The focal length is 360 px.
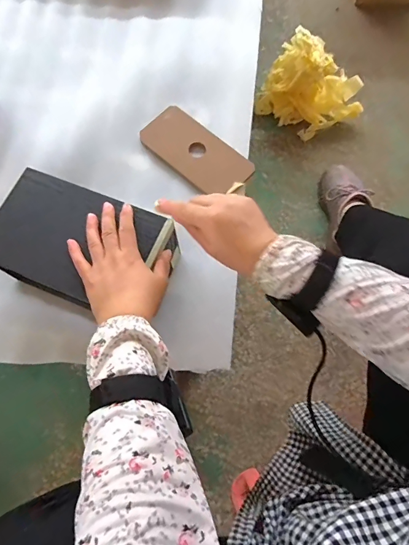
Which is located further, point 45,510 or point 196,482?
point 45,510

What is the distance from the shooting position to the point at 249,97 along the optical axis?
63.6 centimetres

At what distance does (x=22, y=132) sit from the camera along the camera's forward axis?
635mm

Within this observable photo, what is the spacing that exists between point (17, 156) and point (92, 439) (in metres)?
0.530

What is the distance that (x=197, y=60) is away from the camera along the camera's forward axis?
672 millimetres

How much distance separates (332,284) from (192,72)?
0.523m

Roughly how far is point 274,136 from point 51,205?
2.136 feet

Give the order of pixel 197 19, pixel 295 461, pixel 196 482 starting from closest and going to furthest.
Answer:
pixel 196 482, pixel 295 461, pixel 197 19

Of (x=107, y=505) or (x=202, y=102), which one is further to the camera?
(x=202, y=102)

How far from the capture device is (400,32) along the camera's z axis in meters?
1.104

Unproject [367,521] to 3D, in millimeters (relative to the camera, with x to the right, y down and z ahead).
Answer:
(119, 181, 261)

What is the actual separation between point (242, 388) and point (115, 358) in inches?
18.32

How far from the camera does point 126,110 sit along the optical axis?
25.17 inches

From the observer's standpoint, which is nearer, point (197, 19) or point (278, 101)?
point (197, 19)

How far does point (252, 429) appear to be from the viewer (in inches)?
27.82

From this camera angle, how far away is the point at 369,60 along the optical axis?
1086 millimetres

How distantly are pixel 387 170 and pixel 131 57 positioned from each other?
0.653m

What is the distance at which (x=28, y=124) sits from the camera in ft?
2.098

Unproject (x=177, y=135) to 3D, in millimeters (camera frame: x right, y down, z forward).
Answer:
(-46, -233, 609)

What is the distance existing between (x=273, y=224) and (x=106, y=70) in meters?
0.485

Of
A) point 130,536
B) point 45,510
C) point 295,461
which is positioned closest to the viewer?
point 130,536

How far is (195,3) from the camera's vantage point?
0.709 metres

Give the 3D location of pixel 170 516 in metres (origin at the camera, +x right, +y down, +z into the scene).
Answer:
(-0.024, 0.171, 0.251)
